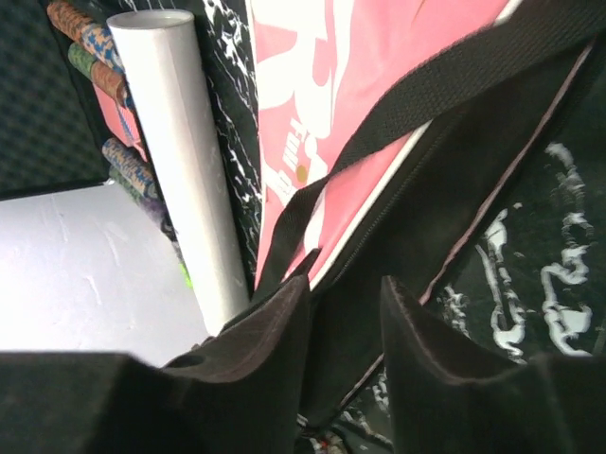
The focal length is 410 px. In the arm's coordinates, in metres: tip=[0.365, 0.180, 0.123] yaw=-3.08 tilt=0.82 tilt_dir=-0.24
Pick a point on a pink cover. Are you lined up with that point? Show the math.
Pink cover: pixel (338, 46)
Going straight down, the gripper lands at: (496, 182)
Gap right in the picture ≈ -0.098 m
Gap up in the picture ≈ 0.052 m
Picture right, in the arm's axes = (cos(yaw), sin(yaw)) = (cos(-3.08), sin(-3.08)) = (-0.998, -0.062)
Picture up, in the arm's axes = (-sin(yaw), cos(yaw)) = (0.062, -0.998)
Move = gap right * picture right + gap up * picture up = -0.098 * (-0.998, -0.062) + 0.052 * (0.062, -0.998) = (0.101, -0.046) m
Goal = tip + move = (0.365, 0.180) + (0.101, -0.046) = (0.466, 0.134) m
Distance to move = sqrt(0.101^2 + (-0.046)^2) = 0.111 m
Lined up (within 0.02 m)? 0.111 >= 0.02, so no
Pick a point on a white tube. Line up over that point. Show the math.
White tube: pixel (154, 33)
Going straight down, the gripper lands at: (496, 182)
Gap right in the picture ≈ -0.271 m
Gap up in the picture ≈ 0.040 m
Picture right, in the arm's axes = (cos(yaw), sin(yaw)) = (cos(-3.08), sin(-3.08)) = (-0.998, -0.062)
Picture up, in the arm's axes = (-sin(yaw), cos(yaw)) = (0.062, -0.998)
Move = gap right * picture right + gap up * picture up = -0.271 * (-0.998, -0.062) + 0.040 * (0.062, -0.998) = (0.273, -0.023) m
Goal = tip + move = (0.365, 0.180) + (0.273, -0.023) = (0.638, 0.157) m
Distance to move = sqrt(0.273^2 + (-0.023)^2) = 0.274 m
Already lined up (within 0.02 m)? 0.274 >= 0.02, so no
